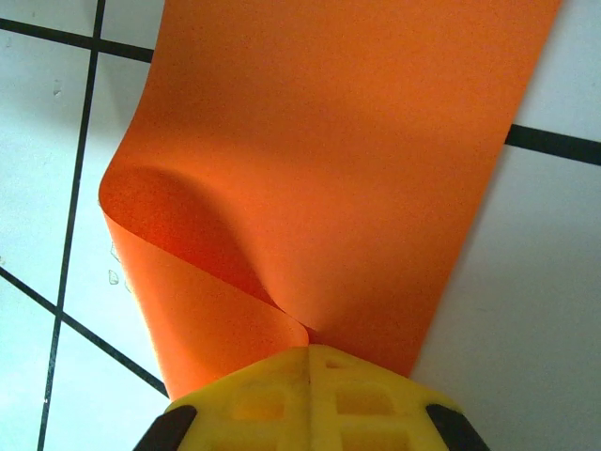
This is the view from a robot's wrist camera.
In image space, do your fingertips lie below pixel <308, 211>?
yes
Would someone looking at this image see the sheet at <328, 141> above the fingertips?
yes
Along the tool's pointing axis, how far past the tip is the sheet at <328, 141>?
2.0 centimetres
